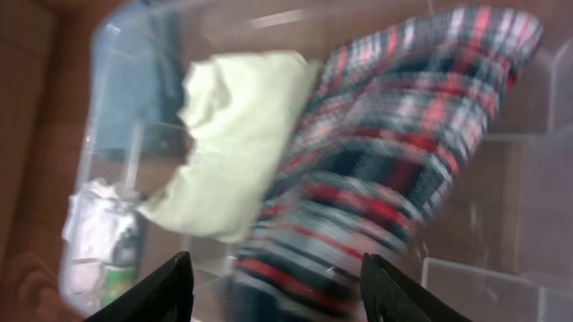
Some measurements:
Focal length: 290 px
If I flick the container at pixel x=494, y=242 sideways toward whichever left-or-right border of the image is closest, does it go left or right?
right
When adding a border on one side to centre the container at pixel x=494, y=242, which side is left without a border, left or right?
left
